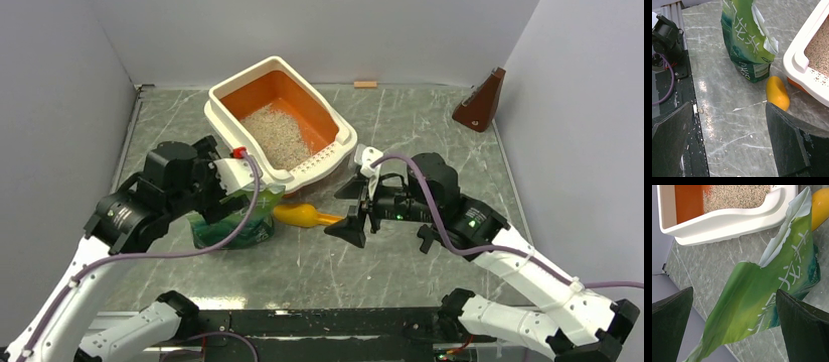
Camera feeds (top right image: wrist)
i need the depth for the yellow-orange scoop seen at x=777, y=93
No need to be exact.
~0.41 metres
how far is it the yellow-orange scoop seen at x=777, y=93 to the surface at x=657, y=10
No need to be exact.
~0.64 metres
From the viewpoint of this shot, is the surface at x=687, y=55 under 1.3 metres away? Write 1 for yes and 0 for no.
1
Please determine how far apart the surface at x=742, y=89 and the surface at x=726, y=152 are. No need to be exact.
~0.19 metres
